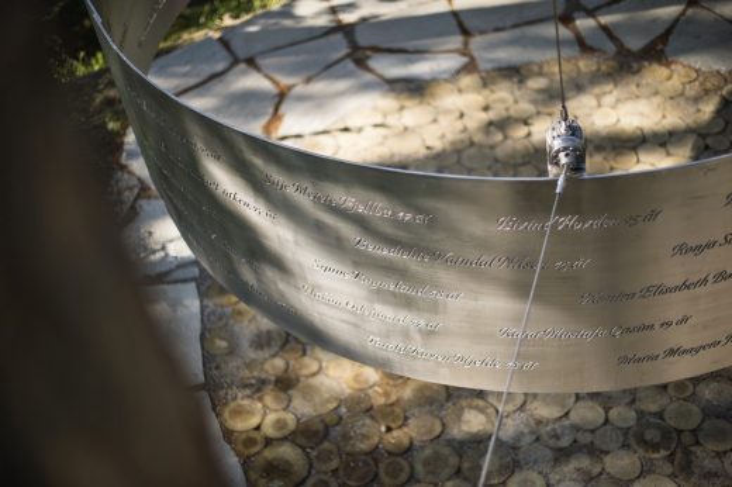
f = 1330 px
Input: gripper aperture needed for the shiny metal hardware @ (565,148) (meters)? Number only.
Output: 0.09
Input: What's your best estimate of how long the shiny metal hardware @ (565,148) is (meters)? Number only.
Output: 0.13
